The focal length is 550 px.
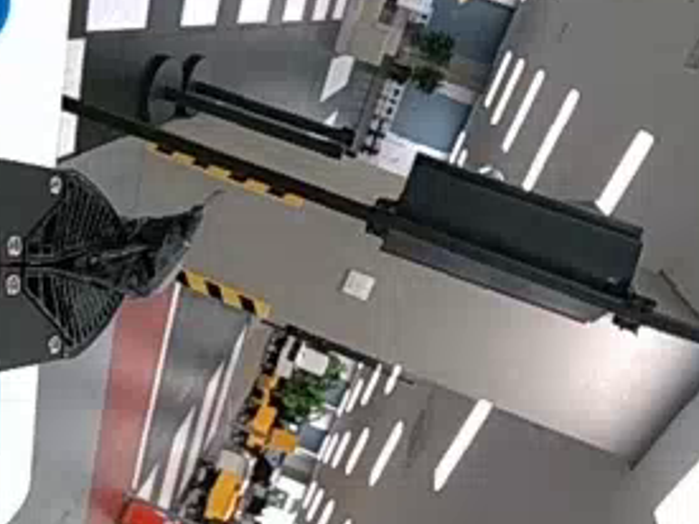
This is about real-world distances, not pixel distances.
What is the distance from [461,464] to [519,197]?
12.587ft

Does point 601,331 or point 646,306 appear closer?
point 646,306

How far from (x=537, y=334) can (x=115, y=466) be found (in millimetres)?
3293

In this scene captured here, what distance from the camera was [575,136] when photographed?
209.03 inches

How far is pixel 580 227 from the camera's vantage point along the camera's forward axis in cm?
165.8

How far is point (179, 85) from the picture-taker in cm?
244.3

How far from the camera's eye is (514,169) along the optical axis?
713.8 cm

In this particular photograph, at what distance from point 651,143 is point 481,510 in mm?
2792

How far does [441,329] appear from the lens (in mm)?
2529

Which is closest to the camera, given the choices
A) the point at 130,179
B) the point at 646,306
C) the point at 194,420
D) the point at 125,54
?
the point at 646,306

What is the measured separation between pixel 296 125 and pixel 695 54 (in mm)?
2659

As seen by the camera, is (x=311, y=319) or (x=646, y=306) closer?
(x=646, y=306)

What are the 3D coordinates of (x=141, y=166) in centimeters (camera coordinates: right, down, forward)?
(-95.8, -43.9, 244.4)

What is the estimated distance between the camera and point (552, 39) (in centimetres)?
778.4

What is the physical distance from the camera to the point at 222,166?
1652mm

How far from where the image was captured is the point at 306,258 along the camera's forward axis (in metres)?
2.51

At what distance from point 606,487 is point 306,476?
9.88m

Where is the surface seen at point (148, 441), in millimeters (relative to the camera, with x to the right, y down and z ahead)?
(-1756, 1569, 4640)

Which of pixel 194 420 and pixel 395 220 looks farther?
pixel 194 420

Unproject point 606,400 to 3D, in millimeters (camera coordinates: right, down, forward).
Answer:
(1123, 613, 2532)

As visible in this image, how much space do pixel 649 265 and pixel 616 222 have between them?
5.751ft

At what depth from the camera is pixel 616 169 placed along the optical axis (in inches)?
163.31

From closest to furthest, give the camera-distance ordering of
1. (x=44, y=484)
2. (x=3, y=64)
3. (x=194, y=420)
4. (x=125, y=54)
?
(x=3, y=64)
(x=125, y=54)
(x=44, y=484)
(x=194, y=420)
